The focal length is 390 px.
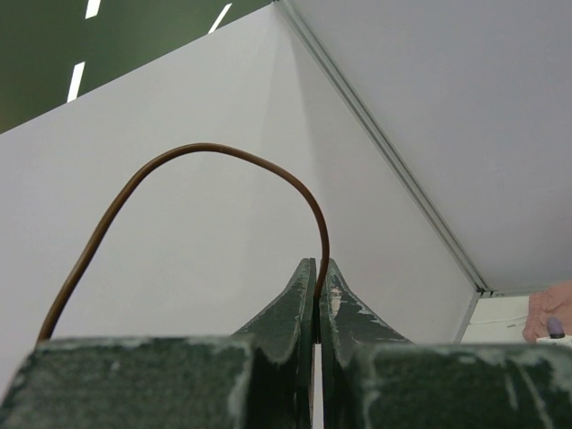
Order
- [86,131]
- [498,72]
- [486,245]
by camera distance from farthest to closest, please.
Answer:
[486,245], [498,72], [86,131]

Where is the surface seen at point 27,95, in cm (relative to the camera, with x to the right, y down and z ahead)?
(-175.7, -81.0, 282.8)

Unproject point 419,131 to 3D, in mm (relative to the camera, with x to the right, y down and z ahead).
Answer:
(326, -203, 923)

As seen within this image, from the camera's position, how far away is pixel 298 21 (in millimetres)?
929

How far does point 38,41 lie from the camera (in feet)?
8.266

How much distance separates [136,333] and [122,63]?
307.7 cm

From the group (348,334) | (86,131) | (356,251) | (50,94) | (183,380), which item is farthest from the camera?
(50,94)

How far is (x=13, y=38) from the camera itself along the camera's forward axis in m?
2.405

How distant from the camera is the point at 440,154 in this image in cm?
92.3

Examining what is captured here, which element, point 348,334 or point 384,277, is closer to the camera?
point 348,334

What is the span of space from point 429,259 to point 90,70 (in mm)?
2952

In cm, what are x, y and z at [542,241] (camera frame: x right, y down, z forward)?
(62.5, 6.5, 88.6)

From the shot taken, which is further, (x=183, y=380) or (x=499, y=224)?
(x=499, y=224)

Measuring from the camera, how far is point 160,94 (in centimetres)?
73.1

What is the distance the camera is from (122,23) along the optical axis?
283.6 centimetres

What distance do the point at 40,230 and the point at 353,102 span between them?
71.1 centimetres

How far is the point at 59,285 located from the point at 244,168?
14.47 inches

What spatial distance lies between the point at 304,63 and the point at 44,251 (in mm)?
664

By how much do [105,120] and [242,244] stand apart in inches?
12.31

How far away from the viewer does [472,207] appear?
956mm

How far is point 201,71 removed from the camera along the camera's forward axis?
785 mm

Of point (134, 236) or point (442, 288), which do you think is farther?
point (442, 288)

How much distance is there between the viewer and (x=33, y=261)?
0.579 m
